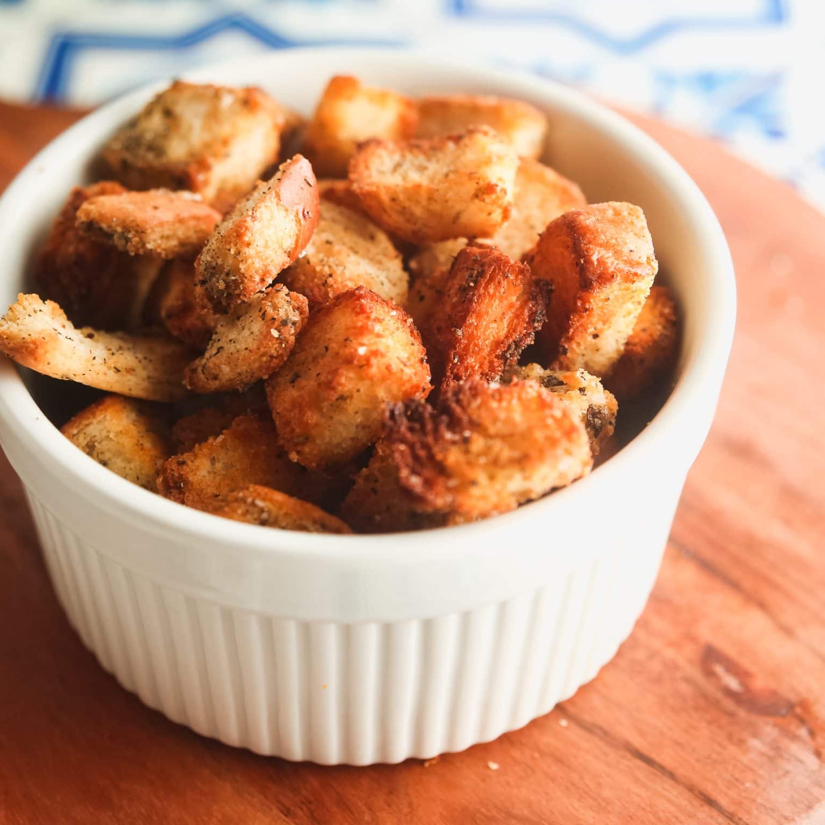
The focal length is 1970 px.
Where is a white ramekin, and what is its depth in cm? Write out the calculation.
Position in the image: (365, 595)
Edge pixels: (72, 617), (730, 341)
Size in pixels = sqrt((730 - 72)^2 + (617 - 341)^2) = 714 px
Actual size ≈ 9.0 cm
Distance from the camera = focal length * actual size / size in pixels = 1970 * 9.0 / 714 = 24.8 cm
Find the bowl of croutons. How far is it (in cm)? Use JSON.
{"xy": [354, 391], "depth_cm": 23.5}
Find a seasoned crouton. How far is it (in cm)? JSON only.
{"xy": [89, 351], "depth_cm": 25.0}
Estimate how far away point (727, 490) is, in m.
0.301
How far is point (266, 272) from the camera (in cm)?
24.1
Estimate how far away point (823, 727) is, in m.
0.267
